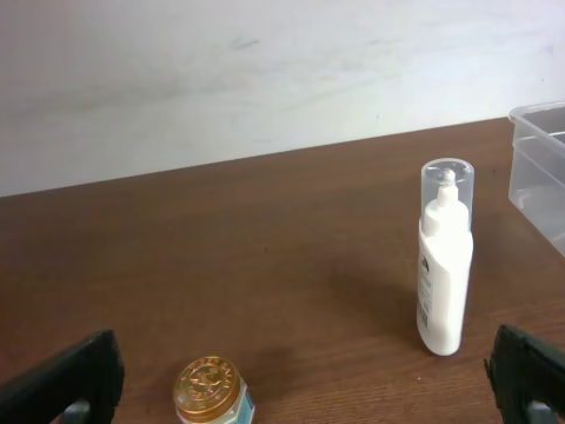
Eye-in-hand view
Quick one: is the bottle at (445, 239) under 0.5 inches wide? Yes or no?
No
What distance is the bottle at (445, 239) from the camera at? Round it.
Roughly 9 inches
